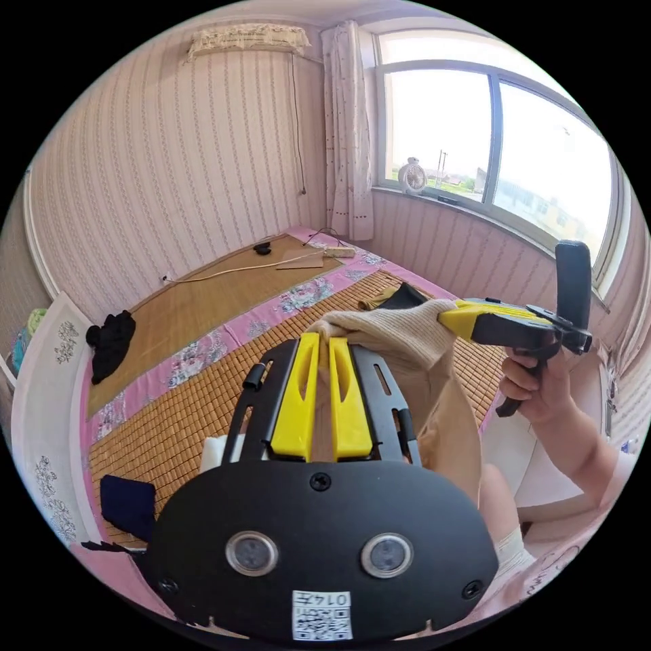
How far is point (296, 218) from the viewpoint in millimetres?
1707

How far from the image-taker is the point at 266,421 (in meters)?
0.07

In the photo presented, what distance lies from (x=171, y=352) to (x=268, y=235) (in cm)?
137.0

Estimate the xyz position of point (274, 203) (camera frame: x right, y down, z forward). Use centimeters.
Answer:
(-50.0, -120.2, 150.3)

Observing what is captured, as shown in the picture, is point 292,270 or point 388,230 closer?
point 292,270

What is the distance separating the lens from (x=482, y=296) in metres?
1.17

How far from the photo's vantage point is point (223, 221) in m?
1.34

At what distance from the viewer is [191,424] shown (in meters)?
0.54

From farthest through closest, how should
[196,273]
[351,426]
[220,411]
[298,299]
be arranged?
1. [196,273]
2. [298,299]
3. [220,411]
4. [351,426]

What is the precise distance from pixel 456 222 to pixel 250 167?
67.06 inches

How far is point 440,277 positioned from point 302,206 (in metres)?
1.46

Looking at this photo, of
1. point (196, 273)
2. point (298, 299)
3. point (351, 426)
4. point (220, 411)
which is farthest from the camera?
point (196, 273)

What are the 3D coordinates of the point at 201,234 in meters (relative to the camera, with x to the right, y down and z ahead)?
(-1.081, -0.829, 1.293)

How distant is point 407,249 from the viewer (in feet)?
4.96

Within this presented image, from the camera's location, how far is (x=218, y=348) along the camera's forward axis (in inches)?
30.40

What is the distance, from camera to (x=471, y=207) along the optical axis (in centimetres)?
95.8

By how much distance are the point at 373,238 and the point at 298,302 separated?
49.46 inches

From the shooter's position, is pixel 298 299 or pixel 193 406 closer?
pixel 193 406

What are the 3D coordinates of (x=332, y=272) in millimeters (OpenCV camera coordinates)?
(23, -361, 1116)

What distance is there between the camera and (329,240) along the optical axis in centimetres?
143.6

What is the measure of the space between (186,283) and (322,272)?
1079mm

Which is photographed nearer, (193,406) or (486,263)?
(193,406)

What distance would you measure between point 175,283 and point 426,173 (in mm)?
2241
